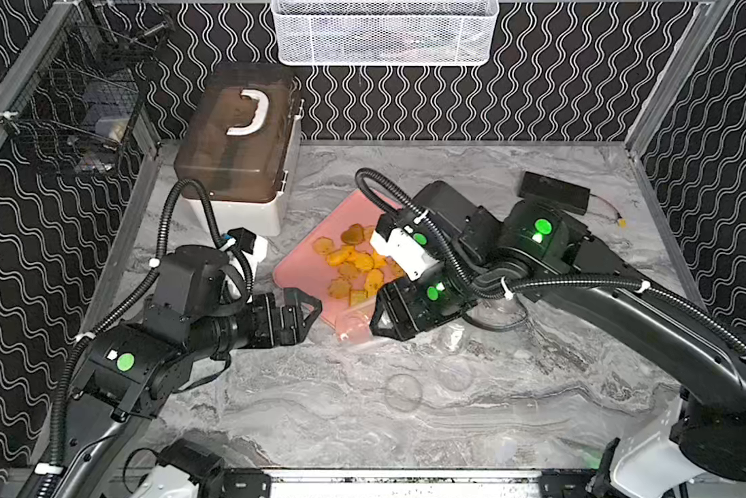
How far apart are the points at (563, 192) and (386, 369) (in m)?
0.559
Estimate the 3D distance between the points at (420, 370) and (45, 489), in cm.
59.7
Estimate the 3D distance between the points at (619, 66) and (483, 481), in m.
0.869
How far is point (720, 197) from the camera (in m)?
0.959
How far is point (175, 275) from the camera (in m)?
0.502
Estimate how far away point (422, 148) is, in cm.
123.2
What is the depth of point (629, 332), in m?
0.432
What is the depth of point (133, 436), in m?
0.505
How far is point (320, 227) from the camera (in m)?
1.071
